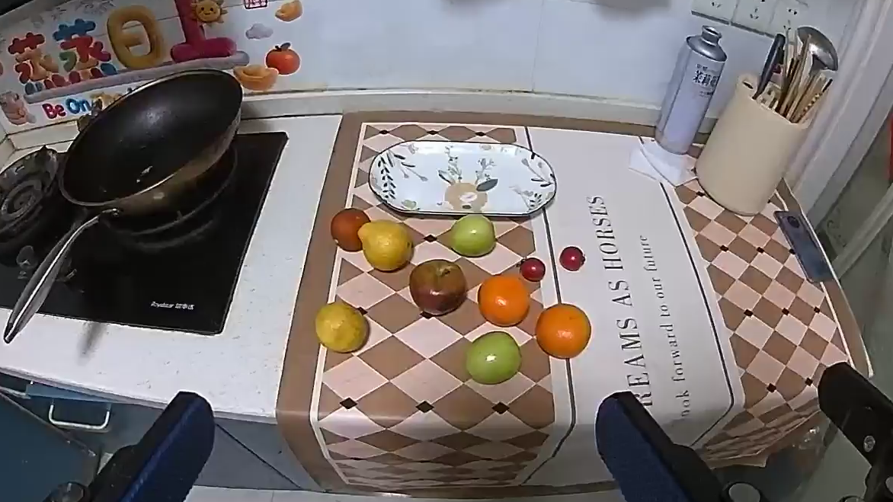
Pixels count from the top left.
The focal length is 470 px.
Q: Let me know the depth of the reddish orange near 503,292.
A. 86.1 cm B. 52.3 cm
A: B. 52.3 cm
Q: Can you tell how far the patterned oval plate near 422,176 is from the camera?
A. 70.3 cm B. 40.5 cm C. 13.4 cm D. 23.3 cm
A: A. 70.3 cm
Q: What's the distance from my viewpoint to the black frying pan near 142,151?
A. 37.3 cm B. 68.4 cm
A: B. 68.4 cm
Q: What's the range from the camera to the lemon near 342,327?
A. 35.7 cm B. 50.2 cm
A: B. 50.2 cm
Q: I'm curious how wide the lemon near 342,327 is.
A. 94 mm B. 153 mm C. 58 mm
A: C. 58 mm
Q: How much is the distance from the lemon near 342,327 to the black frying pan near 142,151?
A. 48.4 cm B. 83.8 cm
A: A. 48.4 cm
